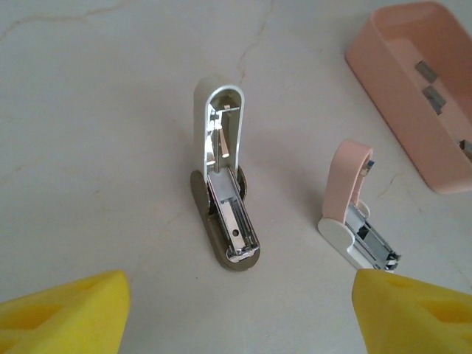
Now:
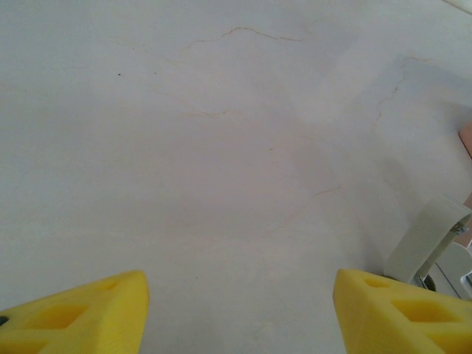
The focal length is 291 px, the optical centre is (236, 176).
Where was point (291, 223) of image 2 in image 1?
[140, 279]
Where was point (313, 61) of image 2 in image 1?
[141, 33]
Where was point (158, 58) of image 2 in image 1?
out of view
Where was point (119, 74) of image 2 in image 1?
out of view
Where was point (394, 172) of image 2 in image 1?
[268, 147]
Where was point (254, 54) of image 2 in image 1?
[50, 57]
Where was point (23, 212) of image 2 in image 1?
out of view
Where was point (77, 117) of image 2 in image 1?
out of view
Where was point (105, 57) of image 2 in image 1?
out of view
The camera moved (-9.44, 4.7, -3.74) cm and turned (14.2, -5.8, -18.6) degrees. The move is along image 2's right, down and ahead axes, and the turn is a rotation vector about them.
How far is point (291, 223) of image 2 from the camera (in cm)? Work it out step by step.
In image 1: (140, 279)
Lens distortion: small
Corrected for the turn = (140, 279) rotated by (-14.2, 5.8, 18.6) degrees = (121, 327)
Shift in x = 121 − 291 = -170 px
Pixels from centre = 121 − 236 = -115 px
Depth = (focal length × move right − pixels from centre × move ahead) / shift = (291 × (-9.44) − (-115) × (-3.74)) / (-170) = (-2747.04 − 430.1) / (-170) = -3177.14 / (-170) = 18.7 cm
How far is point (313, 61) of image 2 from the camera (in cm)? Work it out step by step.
In image 1: (141, 33)
Lens distortion: small
Corrected for the turn = (141, 33) rotated by (-14.2, 5.8, 18.6) degrees = (213, 100)
Shift in x = 213 − 313 = -100 px
Pixels from centre = 213 − 236 = -23 px
Depth = (focal length × move right − pixels from centre × move ahead) / shift = (291 × (-9.44) − (-23) × (-3.74)) / (-100) = (-2747.04 − 86.02) / (-100) = -2833.06 / (-100) = 28.3 cm
